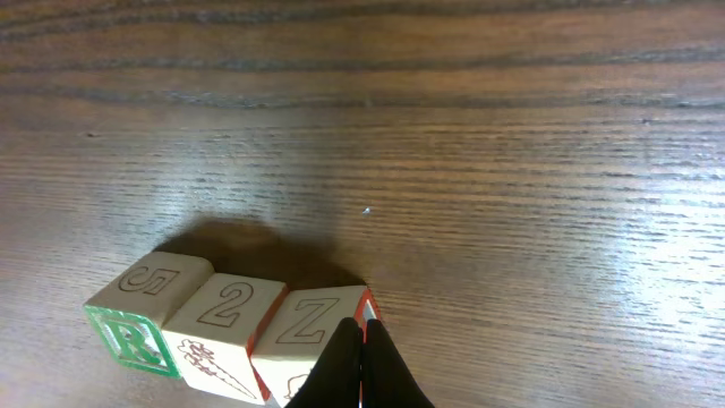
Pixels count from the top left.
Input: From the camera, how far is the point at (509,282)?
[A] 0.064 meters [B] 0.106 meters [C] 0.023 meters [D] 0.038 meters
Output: [B] 0.106 meters
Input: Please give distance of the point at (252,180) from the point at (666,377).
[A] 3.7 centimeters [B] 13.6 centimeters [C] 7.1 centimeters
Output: [B] 13.6 centimeters
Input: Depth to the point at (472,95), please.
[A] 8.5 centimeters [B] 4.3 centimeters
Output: [A] 8.5 centimeters
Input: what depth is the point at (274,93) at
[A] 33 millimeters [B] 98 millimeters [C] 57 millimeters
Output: [B] 98 millimeters
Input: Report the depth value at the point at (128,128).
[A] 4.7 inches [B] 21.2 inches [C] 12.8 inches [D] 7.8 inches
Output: [A] 4.7 inches
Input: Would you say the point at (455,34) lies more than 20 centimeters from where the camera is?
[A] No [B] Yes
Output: [A] No
